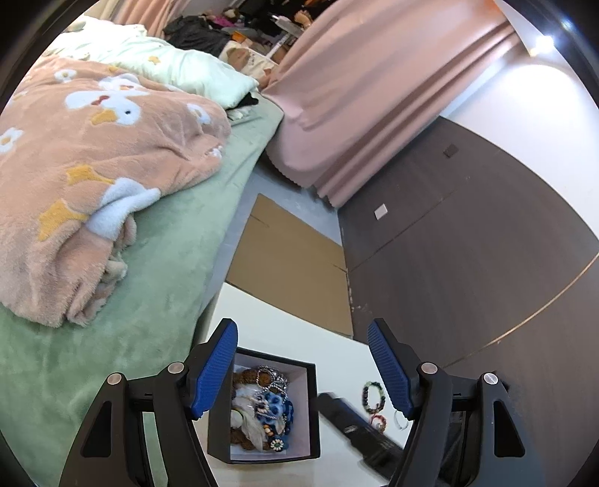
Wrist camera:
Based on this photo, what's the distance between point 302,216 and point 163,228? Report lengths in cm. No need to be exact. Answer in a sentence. The Euclidean distance from point 302,216 to point 163,228 measures 123 cm.
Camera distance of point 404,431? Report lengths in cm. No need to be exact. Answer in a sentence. The camera sees point 404,431 at a depth of 34 cm.
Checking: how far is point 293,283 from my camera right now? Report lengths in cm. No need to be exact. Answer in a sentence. Looking through the camera, point 293,283 is about 107 cm away.
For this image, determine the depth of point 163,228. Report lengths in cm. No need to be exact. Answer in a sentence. In camera coordinates, point 163,228 has a depth of 29 cm.
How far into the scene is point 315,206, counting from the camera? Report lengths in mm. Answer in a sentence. From the lens, point 315,206 is about 1692 mm away.
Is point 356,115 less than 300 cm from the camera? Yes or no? yes
